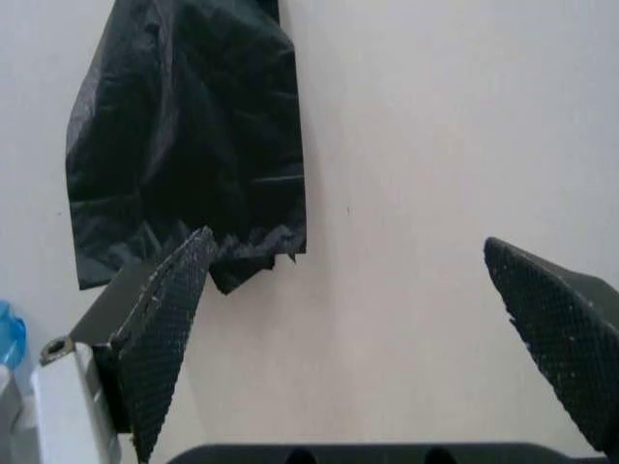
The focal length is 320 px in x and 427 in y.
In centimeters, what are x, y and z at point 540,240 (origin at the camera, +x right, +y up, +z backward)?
(37.7, -0.4, -50.0)

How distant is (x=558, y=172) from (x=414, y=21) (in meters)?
0.281

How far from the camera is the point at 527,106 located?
464 millimetres

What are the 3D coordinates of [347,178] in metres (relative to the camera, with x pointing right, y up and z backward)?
(0.067, 0.070, -0.507)

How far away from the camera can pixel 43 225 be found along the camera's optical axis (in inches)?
21.46

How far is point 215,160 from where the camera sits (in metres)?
0.416

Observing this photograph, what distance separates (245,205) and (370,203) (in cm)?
20.7

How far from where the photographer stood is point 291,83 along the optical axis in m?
0.396

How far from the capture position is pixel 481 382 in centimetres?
55.6

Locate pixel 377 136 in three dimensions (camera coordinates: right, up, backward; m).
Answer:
(0.113, 0.117, -0.492)

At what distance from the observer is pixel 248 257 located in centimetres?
45.6

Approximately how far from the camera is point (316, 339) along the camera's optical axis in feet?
1.857

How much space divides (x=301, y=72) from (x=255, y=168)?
148 mm

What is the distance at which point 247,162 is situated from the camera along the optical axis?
417 mm

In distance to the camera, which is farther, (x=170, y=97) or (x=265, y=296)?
(x=265, y=296)

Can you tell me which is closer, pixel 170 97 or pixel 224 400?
pixel 170 97

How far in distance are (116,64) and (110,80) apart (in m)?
0.017

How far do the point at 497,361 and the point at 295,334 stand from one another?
35.7 cm

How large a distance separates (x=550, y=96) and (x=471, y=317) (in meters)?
0.282

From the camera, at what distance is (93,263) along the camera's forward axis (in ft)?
1.295
